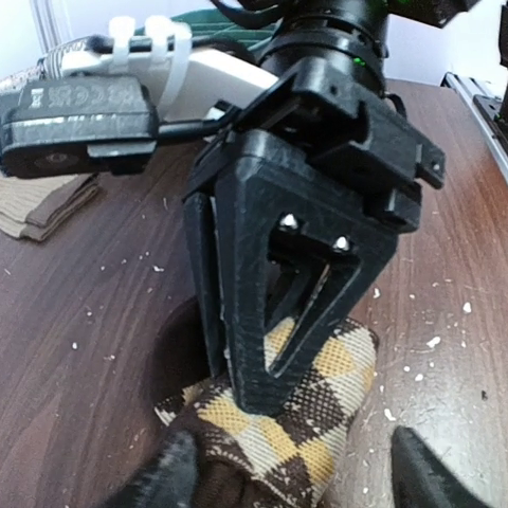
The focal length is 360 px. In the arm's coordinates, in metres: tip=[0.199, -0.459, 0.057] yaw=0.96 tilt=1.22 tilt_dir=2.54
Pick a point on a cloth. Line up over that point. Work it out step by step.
Cloth: at (25, 209)
Going straight down, the gripper lands at: (294, 453)
Offset right in the image ~ -0.219 m
Offset up in the image ~ 0.165 m
Image right, in the arm's axes = (cos(yaw), sin(yaw)) = (cos(0.96), sin(0.96)) = (0.574, 0.819)
Image up, in the arm's axes = (-sin(yaw), cos(yaw)) = (-0.819, 0.574)
Move = offset right * image right + offset up * image up = -0.219 * (0.574, 0.819) + 0.165 * (-0.819, 0.574) = (-0.261, -0.085) m
New position = tip + move = (0.199, -0.459) + (-0.261, -0.085) = (-0.062, -0.544) m
Distance to move = sqrt((-0.261)**2 + (-0.085)**2) = 0.274 m
Lined up to begin with (within 0.02 m)? 0.274 >= 0.02, so no
